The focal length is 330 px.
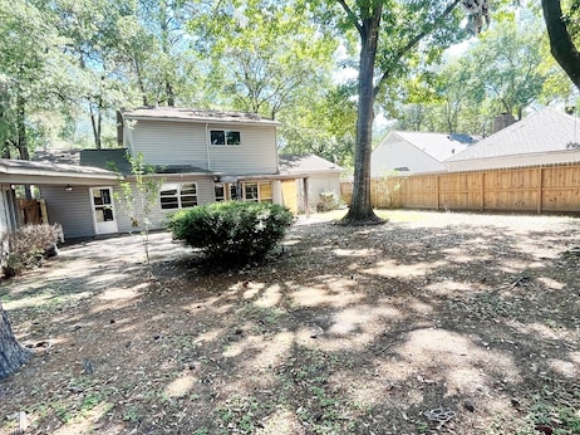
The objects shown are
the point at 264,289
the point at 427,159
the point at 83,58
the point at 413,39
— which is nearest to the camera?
the point at 264,289

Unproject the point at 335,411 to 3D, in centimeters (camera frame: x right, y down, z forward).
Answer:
(34, 142, 240)

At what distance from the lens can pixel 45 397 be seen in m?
2.84

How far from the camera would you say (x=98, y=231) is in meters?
14.4

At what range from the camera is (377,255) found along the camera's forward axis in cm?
707

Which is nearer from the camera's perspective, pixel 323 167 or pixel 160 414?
pixel 160 414

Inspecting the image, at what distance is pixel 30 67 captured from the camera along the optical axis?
13.9 m

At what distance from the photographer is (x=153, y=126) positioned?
15.1 meters

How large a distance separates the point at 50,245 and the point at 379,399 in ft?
32.3

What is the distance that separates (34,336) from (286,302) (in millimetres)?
3144

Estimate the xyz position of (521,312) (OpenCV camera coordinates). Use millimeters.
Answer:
(2743, 1121, 3810)

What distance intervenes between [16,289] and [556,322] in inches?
337

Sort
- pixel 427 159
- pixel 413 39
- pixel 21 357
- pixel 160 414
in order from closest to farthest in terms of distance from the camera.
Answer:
1. pixel 160 414
2. pixel 21 357
3. pixel 413 39
4. pixel 427 159

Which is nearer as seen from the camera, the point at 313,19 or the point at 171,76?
the point at 313,19

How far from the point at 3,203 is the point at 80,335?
317 inches

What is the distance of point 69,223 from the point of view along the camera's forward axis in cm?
1404

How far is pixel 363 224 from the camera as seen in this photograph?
1140 centimetres

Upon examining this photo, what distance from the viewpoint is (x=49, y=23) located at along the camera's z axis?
49.6 feet

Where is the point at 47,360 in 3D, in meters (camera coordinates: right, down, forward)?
(-2.48, 1.46, 3.52)

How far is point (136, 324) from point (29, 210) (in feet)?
38.9

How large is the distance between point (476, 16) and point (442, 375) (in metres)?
7.22

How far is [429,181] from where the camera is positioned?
679 inches

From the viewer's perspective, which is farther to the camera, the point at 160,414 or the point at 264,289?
the point at 264,289
